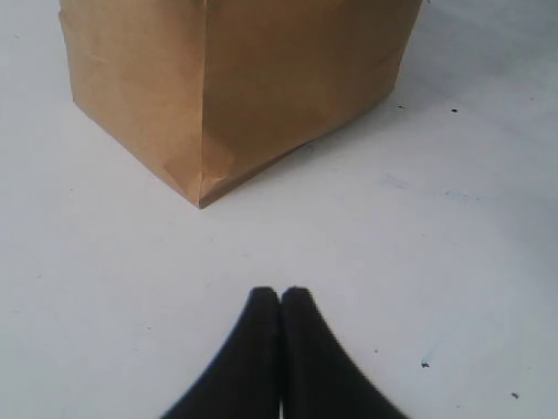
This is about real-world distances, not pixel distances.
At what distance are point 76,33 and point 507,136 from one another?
1.036ft

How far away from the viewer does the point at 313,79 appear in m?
0.313

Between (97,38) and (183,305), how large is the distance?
14.9 cm

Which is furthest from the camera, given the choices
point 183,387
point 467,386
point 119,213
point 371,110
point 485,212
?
point 371,110

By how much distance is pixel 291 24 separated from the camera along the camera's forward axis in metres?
0.270

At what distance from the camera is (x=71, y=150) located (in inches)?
13.12

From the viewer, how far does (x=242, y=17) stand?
0.244m

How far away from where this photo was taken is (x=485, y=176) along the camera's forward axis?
38.2cm

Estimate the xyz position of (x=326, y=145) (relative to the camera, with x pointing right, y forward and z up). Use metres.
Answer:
(0.034, 0.382, 0.045)

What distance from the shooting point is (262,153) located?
320 mm

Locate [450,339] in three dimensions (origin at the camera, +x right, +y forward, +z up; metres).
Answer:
(0.087, 0.282, -0.066)

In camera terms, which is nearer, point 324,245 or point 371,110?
point 324,245

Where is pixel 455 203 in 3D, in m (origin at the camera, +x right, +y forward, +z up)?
(0.115, 0.357, 0.004)

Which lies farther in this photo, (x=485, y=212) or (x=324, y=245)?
(x=485, y=212)

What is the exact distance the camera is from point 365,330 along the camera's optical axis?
27.7 cm

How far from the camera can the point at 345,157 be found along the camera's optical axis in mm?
374

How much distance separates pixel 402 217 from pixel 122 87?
18.4 cm

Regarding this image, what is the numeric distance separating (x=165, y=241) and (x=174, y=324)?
0.171ft

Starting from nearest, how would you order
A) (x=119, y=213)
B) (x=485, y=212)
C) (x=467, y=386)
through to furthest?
(x=467, y=386)
(x=119, y=213)
(x=485, y=212)

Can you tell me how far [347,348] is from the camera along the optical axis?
269 millimetres

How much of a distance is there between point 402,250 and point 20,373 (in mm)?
205

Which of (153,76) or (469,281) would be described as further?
(469,281)
